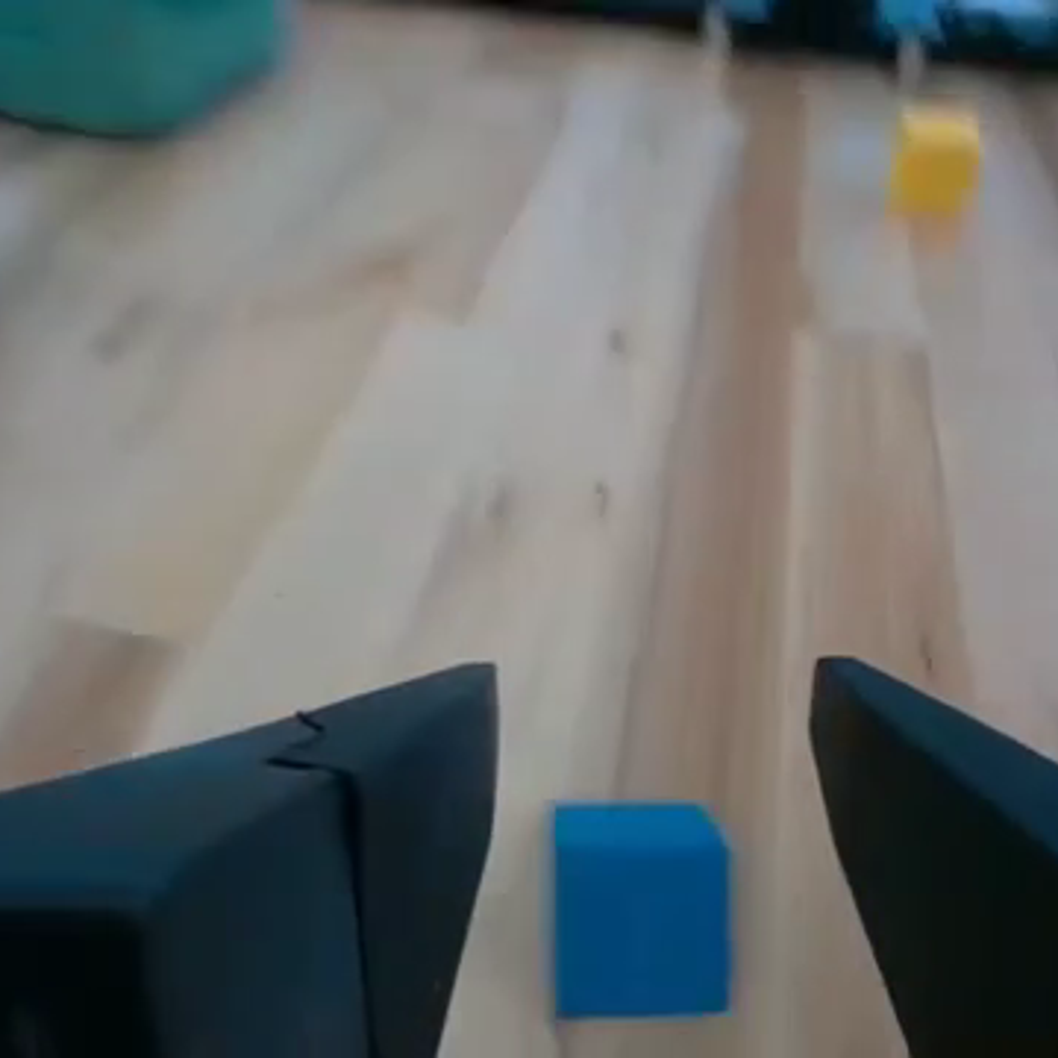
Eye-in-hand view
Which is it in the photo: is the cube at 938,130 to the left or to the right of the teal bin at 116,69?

right

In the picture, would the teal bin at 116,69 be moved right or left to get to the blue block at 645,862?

right

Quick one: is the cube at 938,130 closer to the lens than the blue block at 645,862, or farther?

farther

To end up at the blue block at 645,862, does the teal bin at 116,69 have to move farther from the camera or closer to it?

closer

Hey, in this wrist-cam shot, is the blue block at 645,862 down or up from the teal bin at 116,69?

down

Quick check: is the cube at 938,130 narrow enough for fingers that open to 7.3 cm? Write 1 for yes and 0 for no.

1

